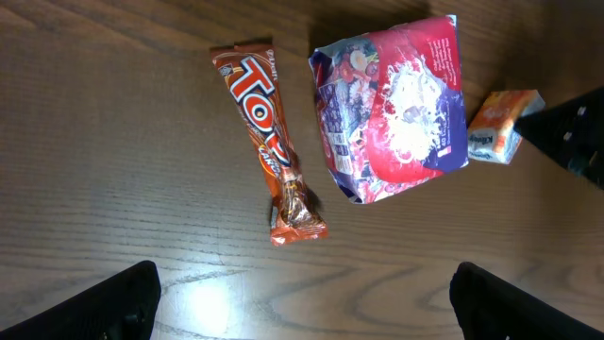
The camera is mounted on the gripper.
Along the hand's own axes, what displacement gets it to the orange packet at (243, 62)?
left: 46 millimetres; up: 43 millimetres; forward: 176 millimetres
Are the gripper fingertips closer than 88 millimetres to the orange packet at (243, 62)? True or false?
false
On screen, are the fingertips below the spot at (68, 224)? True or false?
true
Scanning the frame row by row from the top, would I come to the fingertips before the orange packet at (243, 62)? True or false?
false
